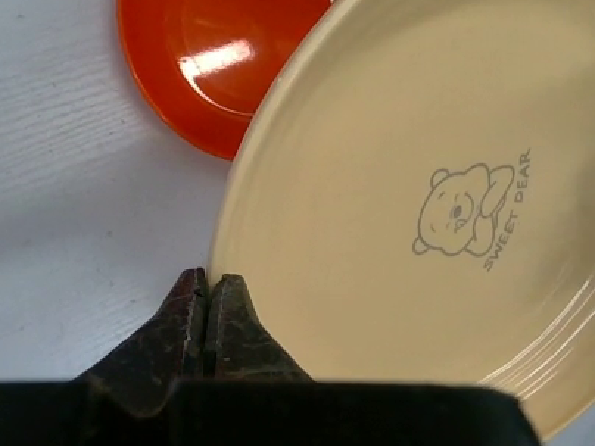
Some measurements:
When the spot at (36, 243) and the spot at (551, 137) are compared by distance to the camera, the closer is the spot at (551, 137).
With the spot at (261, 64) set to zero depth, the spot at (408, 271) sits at -12.5 cm.
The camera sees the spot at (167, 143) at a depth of 30.2 cm.
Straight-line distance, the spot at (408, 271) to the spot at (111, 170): 17.0 cm.
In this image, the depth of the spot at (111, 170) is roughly 29.0 cm.
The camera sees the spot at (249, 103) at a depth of 31.3 cm.
